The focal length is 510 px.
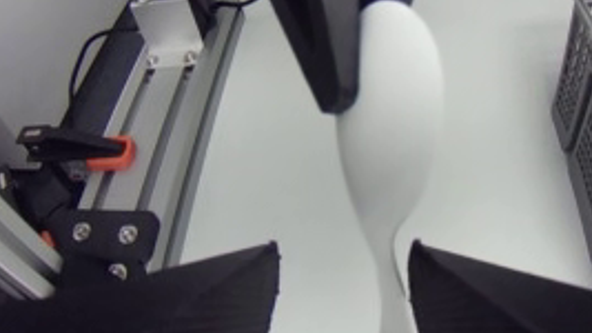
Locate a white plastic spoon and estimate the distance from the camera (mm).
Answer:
(389,129), 88 mm

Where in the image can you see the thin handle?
(397, 331)

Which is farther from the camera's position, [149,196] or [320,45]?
[149,196]

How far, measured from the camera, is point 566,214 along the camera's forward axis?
0.33 m

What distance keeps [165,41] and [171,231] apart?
187 mm

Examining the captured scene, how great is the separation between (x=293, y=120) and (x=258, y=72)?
78mm

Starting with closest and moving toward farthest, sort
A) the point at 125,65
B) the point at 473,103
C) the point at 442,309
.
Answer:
the point at 442,309 → the point at 473,103 → the point at 125,65

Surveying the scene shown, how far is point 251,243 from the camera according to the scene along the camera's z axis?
364mm

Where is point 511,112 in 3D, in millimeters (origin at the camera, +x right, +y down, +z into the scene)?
(178, -44, 390)

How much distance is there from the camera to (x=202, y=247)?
14.55 inches

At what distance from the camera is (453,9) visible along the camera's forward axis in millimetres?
484

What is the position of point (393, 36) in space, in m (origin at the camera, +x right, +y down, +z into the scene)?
(0.016, -0.022, 0.082)

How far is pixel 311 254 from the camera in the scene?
0.35 metres

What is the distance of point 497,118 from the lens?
1.277ft

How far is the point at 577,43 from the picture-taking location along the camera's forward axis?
0.31 metres

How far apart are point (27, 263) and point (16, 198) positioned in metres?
0.13

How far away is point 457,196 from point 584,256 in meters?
0.10

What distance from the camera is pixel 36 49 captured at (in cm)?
142.3

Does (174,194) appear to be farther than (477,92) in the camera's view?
No
